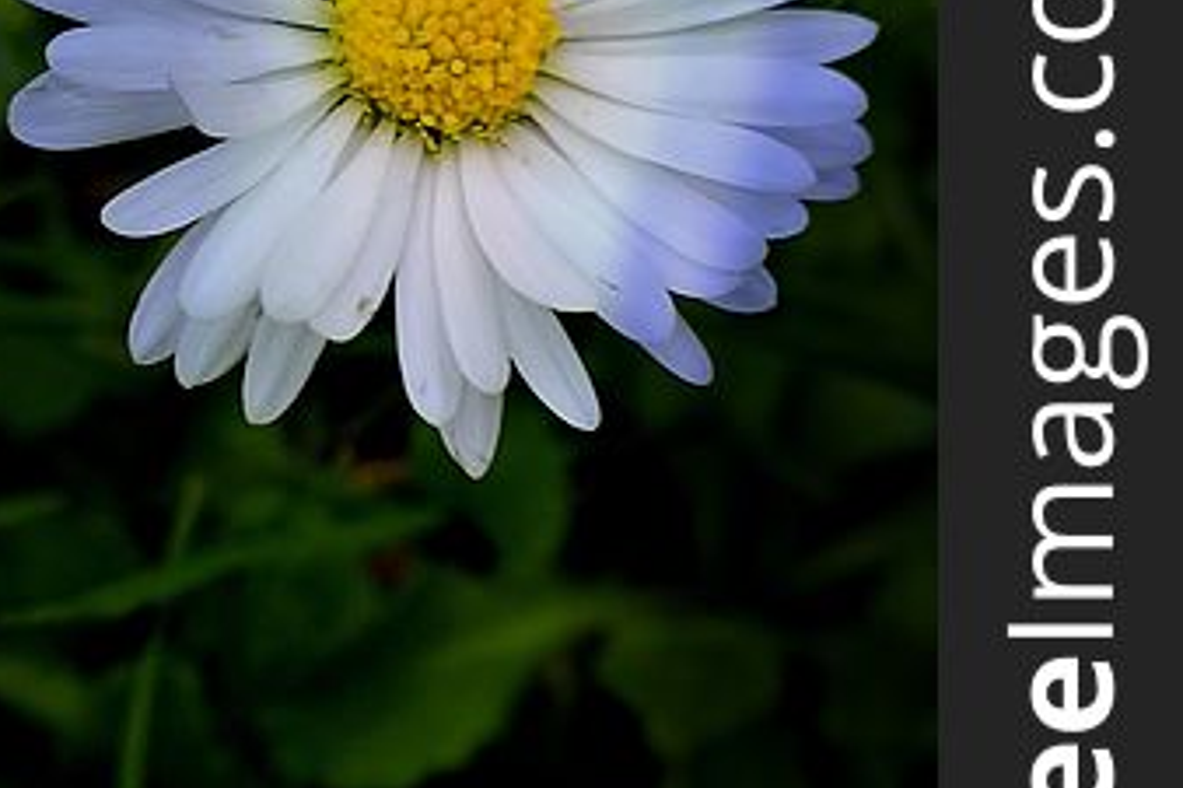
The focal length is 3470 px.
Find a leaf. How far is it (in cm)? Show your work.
Pixel: (222, 565)
Edge pixels: (8, 621), (421, 516)
Apparent size = √((421 - 8)² + (621 - 516)²) = 426 px
Real size ≈ 1.4 cm
Distance from the camera = focal length · real size / apparent size = 3470 · 1.4 / 426 = 11.4 cm
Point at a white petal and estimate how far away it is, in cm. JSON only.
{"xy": [712, 85], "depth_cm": 10.3}
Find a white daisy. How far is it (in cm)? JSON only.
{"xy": [439, 29], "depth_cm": 10.5}
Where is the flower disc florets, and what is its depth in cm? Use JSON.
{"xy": [442, 29], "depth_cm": 10.5}
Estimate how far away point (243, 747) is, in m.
0.128
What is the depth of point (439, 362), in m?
0.100
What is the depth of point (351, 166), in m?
0.104
